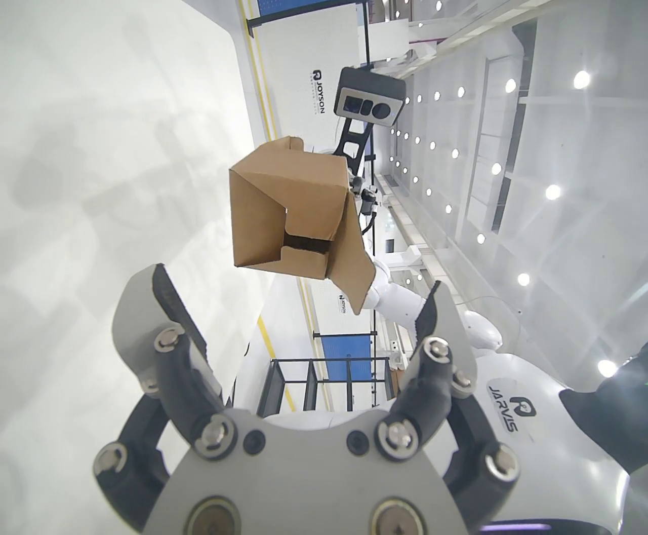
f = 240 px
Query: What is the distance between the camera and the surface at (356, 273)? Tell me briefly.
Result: Roughly 142 mm.
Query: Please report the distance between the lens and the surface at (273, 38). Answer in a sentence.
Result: The camera is 2288 mm from the surface at (273, 38).
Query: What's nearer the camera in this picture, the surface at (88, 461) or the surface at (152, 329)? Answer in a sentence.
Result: The nearer one is the surface at (152, 329).
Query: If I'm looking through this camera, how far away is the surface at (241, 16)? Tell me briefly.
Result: Around 2156 mm.
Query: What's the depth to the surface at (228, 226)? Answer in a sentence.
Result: The surface at (228, 226) sits about 463 mm away.
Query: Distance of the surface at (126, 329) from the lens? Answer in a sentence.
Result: The camera is 74 mm from the surface at (126, 329).
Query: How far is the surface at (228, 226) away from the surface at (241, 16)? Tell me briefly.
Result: Approximately 2943 mm.
